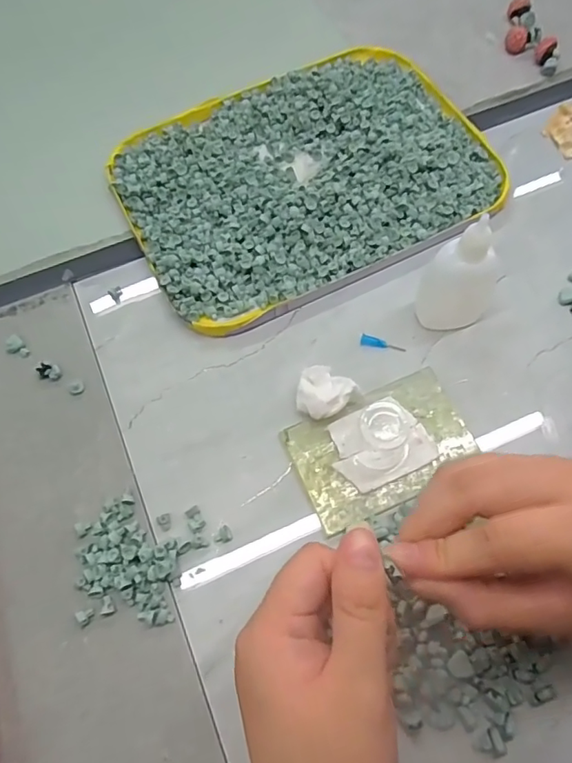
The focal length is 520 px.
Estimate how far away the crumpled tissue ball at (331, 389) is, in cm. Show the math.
Edge pixels: (296, 392), (359, 392)
Actual size ≈ 3.9 cm
Apparent size = 359 - 296 = 63 px
Depth = focal length · actual size / apparent size = 520 · 3.9 / 63 = 32.2 cm
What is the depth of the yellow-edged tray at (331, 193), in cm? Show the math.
Edge pixels: (145, 256), (460, 111)
Actual size ≈ 26.8 cm
Apparent size = √((460 - 145)² + (256 - 111)²) = 347 px
Depth = focal length · actual size / apparent size = 520 · 26.8 / 347 = 40.2 cm
